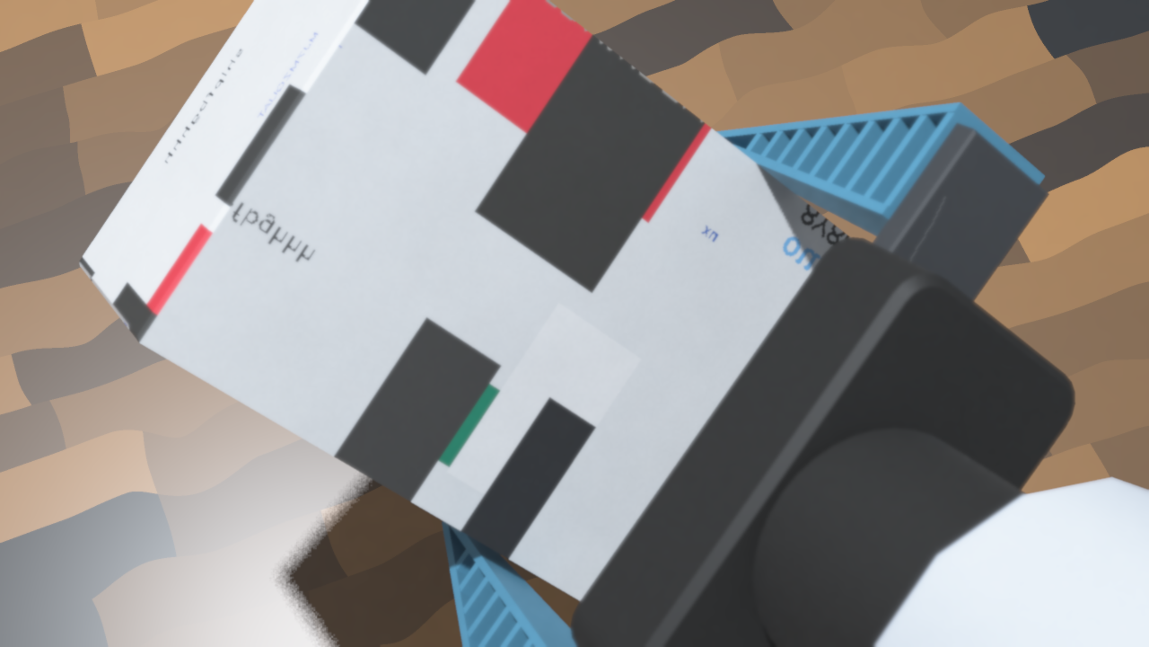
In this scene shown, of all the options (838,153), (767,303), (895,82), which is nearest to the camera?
(838,153)

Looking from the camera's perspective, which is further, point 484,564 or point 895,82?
point 895,82

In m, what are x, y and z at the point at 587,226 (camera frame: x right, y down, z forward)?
(0.002, -0.018, 0.348)

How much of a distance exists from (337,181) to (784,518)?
103 millimetres

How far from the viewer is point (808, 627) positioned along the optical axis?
265 millimetres

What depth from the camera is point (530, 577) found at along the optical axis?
0.499 m

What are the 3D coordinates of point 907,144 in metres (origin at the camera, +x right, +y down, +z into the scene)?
(0.056, -0.030, 0.317)

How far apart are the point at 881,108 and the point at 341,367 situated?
259 millimetres

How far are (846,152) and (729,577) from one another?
0.088 metres

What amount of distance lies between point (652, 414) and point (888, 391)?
3.45 inches

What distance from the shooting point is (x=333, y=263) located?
33.0cm

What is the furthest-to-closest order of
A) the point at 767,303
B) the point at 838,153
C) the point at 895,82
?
the point at 895,82 → the point at 767,303 → the point at 838,153

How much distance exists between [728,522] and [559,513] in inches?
3.30

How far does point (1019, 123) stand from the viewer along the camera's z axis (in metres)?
0.546

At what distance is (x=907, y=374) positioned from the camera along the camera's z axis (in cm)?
28.3

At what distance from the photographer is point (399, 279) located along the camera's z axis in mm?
336

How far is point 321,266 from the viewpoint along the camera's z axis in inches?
12.96

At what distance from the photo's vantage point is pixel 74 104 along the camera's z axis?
55.1cm

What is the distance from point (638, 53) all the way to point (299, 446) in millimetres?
153

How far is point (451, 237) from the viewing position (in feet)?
1.108

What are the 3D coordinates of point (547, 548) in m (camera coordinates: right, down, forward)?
(-0.005, 0.043, 0.362)

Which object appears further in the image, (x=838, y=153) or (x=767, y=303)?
(x=767, y=303)

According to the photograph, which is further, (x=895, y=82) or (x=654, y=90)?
(x=895, y=82)
